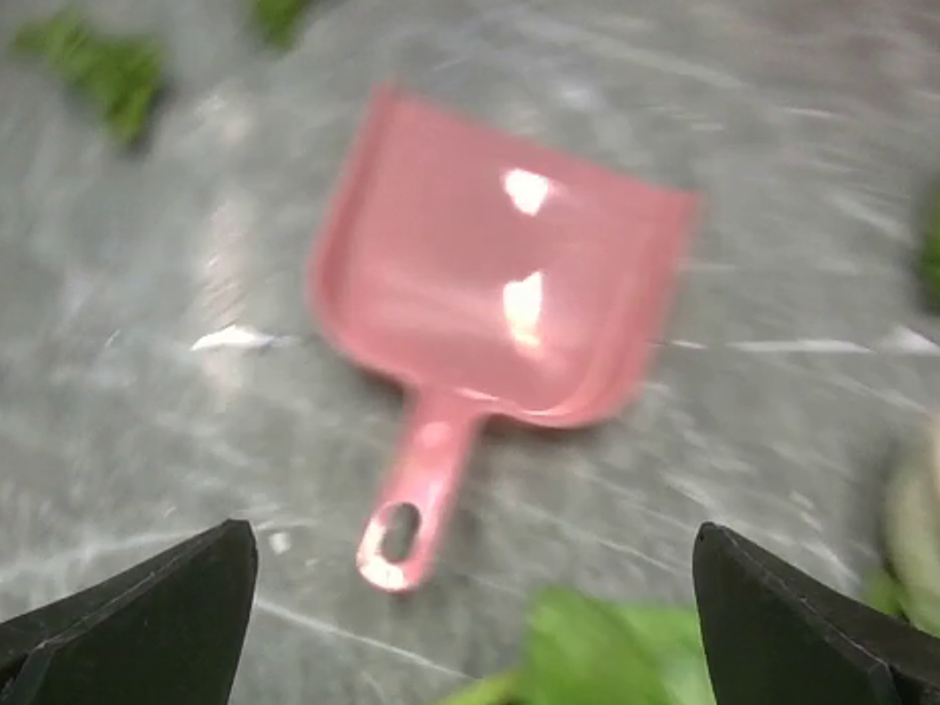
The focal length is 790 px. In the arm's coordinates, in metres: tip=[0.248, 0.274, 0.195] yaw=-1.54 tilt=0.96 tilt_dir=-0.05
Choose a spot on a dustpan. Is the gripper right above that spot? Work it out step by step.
Dustpan: pixel (494, 270)
Going straight down, the gripper lands at: (445, 530)
Offset right in the image ≈ 0.021 m
Offset up in the image ≈ 0.111 m
Image right, in the arm's axes = (cos(yaw), sin(yaw)) = (cos(-1.54), sin(-1.54)) = (0.031, -1.000)
Image up, in the arm's axes = (-sin(yaw), cos(yaw)) = (1.000, 0.031)
Move = offset right * image right + offset up * image up = 0.021 * (0.031, -1.000) + 0.111 * (1.000, 0.031) = (0.112, -0.018) m
Target = tip + move = (0.248, 0.274) + (0.112, -0.018) = (0.360, 0.256) m
Length of the move = sqrt(0.112^2 + (-0.018)^2) = 0.113 m
Lined up (within 0.02 m)? 0.113 >= 0.02, so no
